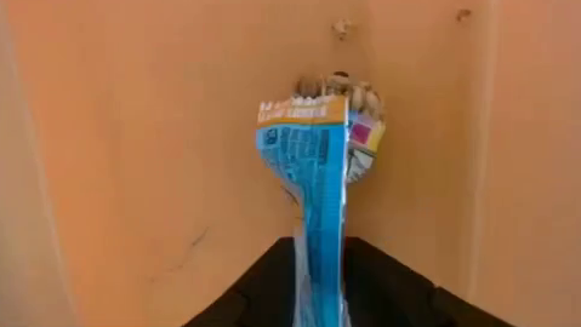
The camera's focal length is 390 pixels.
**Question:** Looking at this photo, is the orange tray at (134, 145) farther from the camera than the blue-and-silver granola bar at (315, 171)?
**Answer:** yes

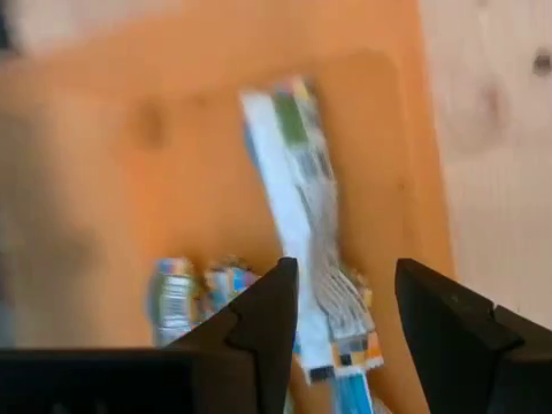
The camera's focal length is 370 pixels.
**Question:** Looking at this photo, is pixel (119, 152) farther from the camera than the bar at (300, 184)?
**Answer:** yes

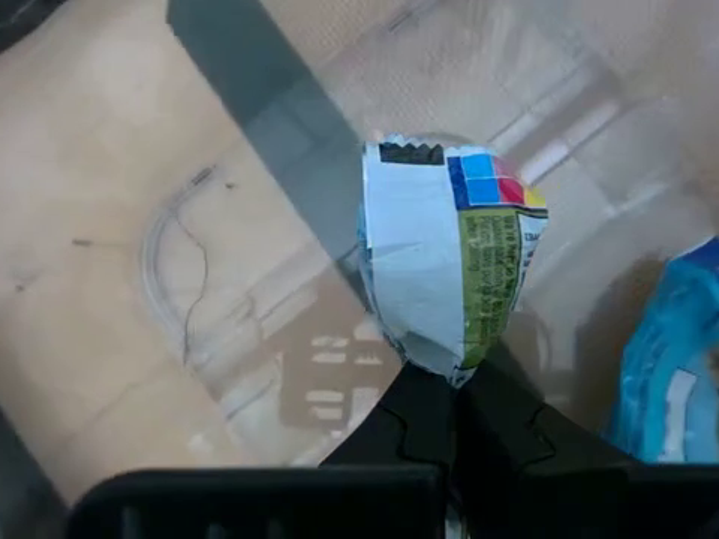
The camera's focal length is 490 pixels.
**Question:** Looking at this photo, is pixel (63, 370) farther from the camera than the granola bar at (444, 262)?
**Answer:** yes

